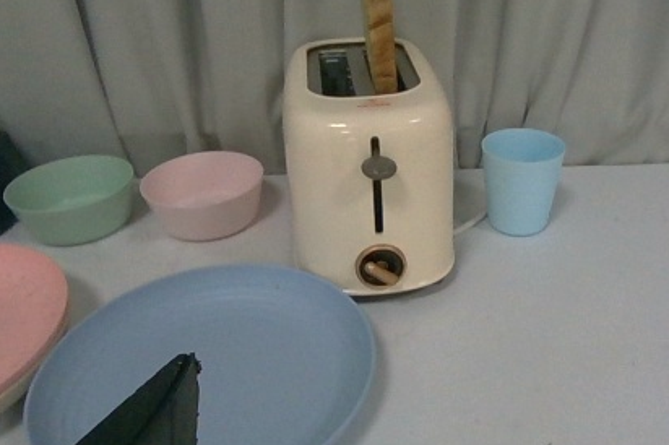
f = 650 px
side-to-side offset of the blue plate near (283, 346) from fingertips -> 3 inches left
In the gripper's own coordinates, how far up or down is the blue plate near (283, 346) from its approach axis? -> 10 inches down
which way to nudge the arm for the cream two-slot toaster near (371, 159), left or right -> left
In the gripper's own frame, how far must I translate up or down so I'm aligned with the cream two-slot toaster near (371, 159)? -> 5 inches down
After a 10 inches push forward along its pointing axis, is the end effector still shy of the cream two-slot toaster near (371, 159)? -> yes
